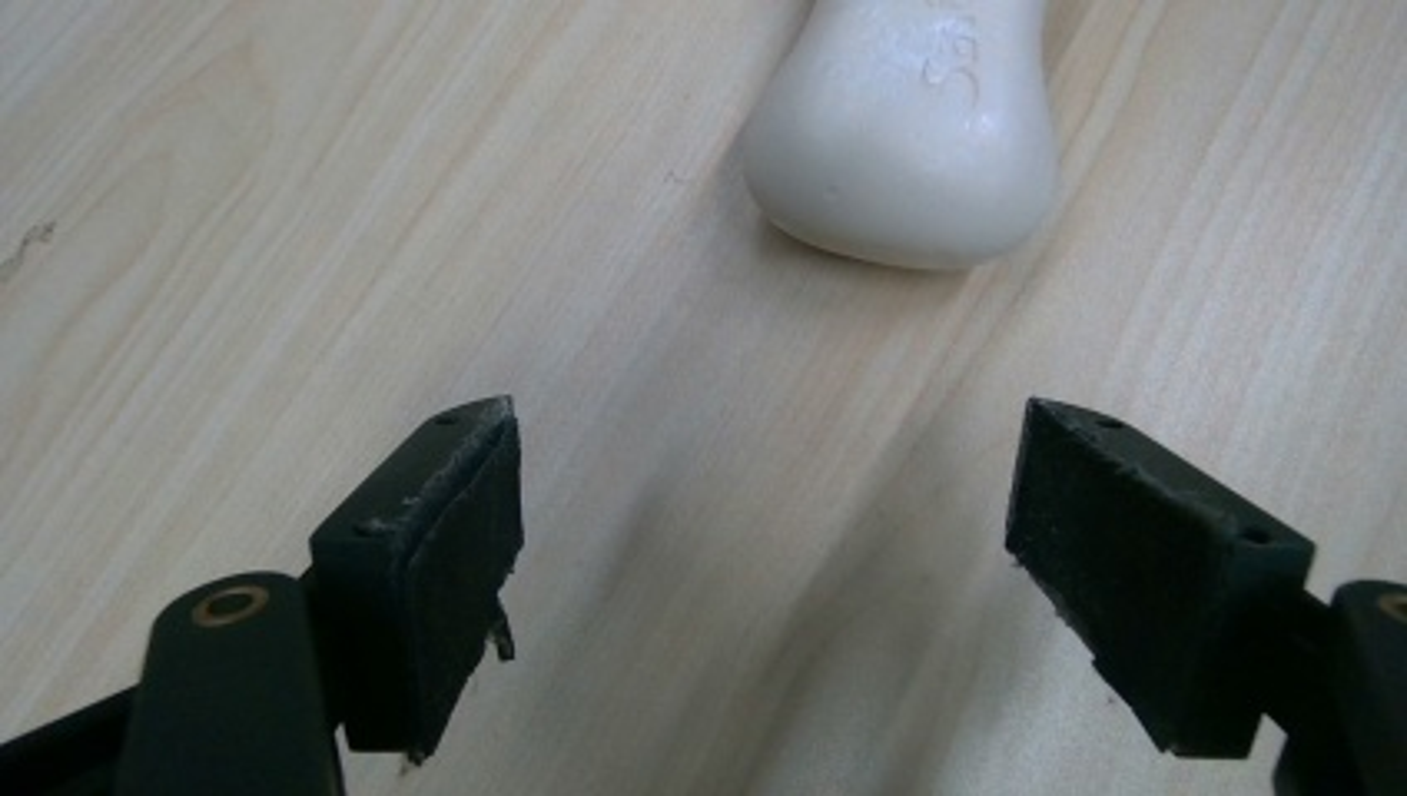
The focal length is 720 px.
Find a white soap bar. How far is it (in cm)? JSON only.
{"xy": [897, 134], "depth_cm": 11.1}
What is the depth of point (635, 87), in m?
0.153
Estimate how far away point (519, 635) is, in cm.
13.1
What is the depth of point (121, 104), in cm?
16.4
